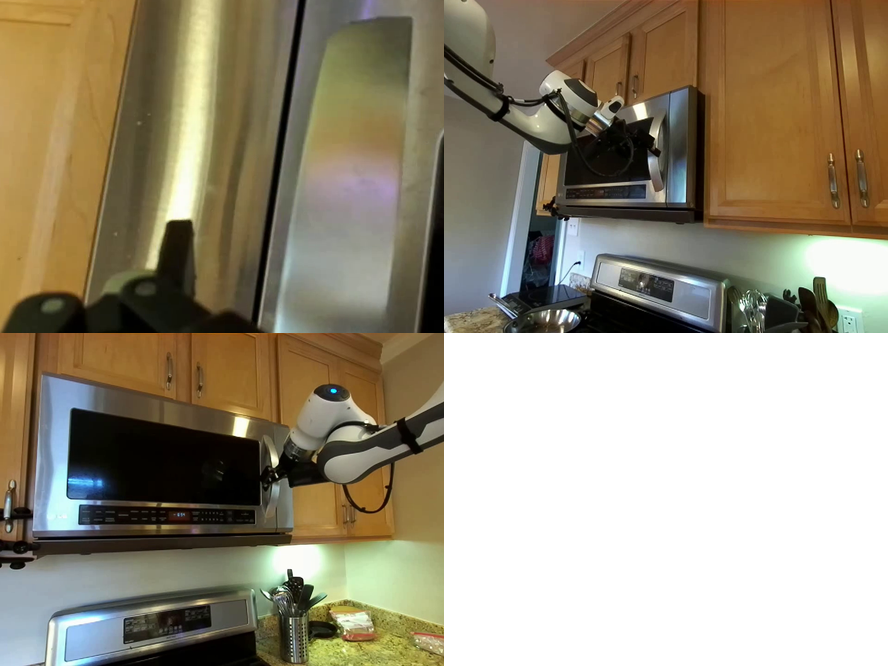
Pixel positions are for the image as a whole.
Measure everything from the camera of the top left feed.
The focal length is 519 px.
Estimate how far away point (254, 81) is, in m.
0.22
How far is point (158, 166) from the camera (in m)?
0.23
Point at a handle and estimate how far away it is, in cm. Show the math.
Pixel: (349, 181)
Edges: (296, 180), (399, 189)
Apparent size = √((399 - 296)² + (189 - 180)²) = 103 px
Real size ≈ 3.6 cm
Distance = focal length · real size / apparent size = 519 · 3.6 / 103 = 18.1 cm
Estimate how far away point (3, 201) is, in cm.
33.1
